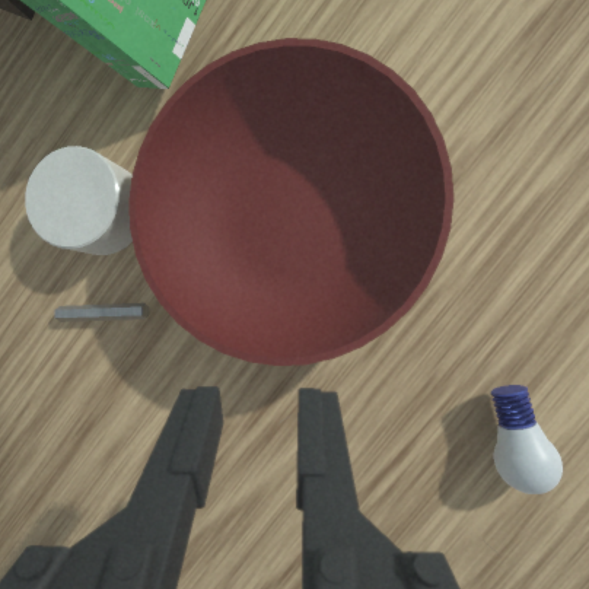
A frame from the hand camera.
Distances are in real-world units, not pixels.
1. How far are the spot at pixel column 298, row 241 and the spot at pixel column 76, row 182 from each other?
around 10.1 cm
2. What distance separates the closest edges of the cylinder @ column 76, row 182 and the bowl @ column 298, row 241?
around 1.5 cm
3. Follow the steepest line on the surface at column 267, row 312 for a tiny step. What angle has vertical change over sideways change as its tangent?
around 38°
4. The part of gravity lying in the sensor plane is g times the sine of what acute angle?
around 9°
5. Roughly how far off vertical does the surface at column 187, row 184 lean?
around 44°
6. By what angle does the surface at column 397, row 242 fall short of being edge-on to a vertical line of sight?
around 48°
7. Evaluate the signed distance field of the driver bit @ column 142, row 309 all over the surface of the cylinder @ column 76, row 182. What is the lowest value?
around 2.5 cm
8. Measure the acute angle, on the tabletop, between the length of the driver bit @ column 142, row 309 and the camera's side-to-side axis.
around 2°
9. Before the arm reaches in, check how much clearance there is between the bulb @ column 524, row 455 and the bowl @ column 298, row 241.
around 5.3 cm
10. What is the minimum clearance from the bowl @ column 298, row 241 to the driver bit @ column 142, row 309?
around 2.9 cm
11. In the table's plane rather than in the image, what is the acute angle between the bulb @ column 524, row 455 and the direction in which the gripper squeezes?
around 76°
